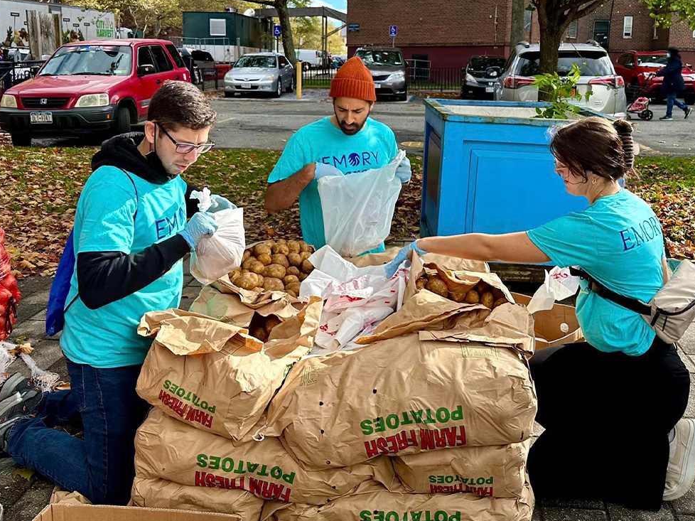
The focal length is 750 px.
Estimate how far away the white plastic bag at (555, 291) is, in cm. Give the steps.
Endpoints: (527, 308), (579, 277)
Physical size ≈ 28.3 cm
Size in pixels = √((579 − 527)² + (308 − 277)²) = 61 px
Depth = focal length × physical size / size in pixels = 750 × 28.3 / 61 = 348.0 cm
